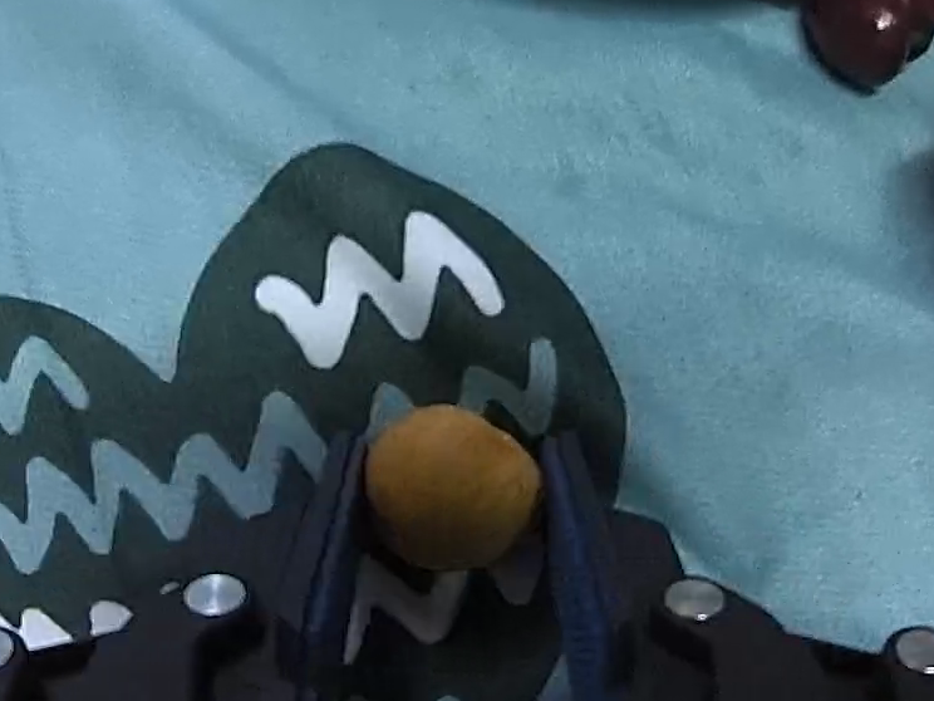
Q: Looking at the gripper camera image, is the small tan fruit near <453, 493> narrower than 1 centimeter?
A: No
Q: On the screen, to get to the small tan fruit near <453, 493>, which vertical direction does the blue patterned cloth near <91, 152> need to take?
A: Down
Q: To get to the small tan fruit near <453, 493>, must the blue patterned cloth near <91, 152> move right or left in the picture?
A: Right
